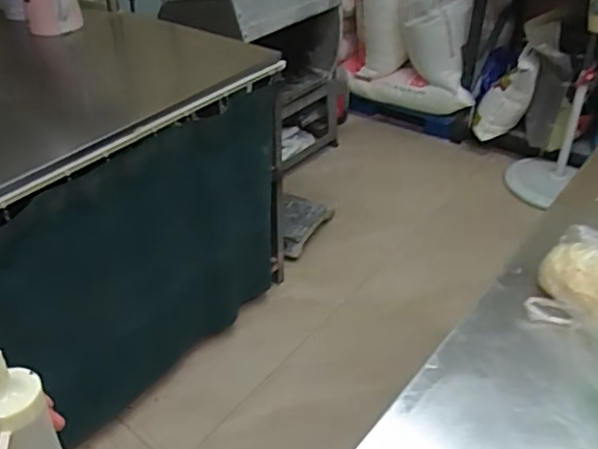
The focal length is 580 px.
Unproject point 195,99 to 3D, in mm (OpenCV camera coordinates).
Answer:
(-242, -291, 1327)

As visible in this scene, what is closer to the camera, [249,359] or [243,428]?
[243,428]

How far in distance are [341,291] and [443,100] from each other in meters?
1.304

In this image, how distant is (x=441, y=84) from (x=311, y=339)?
59.37 inches

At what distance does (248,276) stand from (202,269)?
0.467 feet

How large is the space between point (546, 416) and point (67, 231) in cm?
84.0

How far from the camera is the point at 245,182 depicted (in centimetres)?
152.9

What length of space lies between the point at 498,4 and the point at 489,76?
0.325 meters

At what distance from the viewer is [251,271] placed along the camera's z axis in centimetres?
157.6

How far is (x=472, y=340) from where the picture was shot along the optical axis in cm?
68.9

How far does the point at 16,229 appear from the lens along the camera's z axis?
1.029m

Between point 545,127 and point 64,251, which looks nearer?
point 64,251

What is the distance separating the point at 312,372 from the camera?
1697 mm

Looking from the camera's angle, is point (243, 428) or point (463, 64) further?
point (463, 64)

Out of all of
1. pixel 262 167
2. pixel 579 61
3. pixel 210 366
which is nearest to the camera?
pixel 262 167

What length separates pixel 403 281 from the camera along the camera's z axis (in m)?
2.000

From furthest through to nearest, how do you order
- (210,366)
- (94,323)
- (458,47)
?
(458,47) > (210,366) > (94,323)

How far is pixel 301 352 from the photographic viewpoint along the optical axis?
174.2 cm

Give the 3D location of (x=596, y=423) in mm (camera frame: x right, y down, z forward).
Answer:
(294, 197, 611)

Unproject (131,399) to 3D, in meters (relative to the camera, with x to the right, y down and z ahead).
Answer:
(-0.467, 0.487, 1.621)

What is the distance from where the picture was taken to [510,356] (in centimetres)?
67.8

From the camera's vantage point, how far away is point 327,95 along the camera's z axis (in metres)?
2.644

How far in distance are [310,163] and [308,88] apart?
336mm
